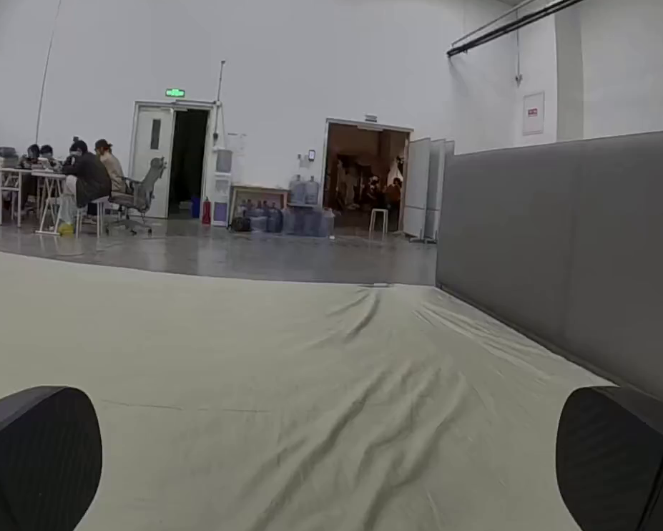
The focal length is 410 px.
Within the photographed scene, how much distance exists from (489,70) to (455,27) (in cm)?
117.1

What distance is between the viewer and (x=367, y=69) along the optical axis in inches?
274.65

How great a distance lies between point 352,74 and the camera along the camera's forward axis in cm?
694.2

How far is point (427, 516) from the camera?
406 millimetres

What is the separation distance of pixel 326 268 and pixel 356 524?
13.645 ft

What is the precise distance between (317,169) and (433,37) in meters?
3.642

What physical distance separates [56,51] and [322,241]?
19.820 feet

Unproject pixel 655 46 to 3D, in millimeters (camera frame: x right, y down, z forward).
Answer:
(5598, -3404, 4743)

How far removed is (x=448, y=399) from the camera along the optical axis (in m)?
0.686

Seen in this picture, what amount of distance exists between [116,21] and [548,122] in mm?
8533

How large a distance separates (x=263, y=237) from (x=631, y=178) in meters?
5.651

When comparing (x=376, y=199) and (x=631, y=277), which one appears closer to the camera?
(x=631, y=277)

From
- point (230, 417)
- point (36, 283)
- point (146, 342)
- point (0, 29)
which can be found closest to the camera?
point (230, 417)

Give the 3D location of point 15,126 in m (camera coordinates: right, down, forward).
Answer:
(-5.914, -2.305, 5.742)

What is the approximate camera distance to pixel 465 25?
7130 mm

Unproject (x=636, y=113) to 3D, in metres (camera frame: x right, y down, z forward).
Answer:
(5.414, -2.408, 5.473)

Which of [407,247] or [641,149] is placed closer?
[641,149]

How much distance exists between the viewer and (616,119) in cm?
596.0

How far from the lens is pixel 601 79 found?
20.164ft

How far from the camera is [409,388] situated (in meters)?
0.724

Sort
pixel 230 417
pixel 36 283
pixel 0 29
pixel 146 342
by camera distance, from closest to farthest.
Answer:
pixel 230 417, pixel 146 342, pixel 36 283, pixel 0 29

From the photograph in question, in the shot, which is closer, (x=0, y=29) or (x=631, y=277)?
(x=631, y=277)

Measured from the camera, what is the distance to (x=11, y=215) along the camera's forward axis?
14.670ft
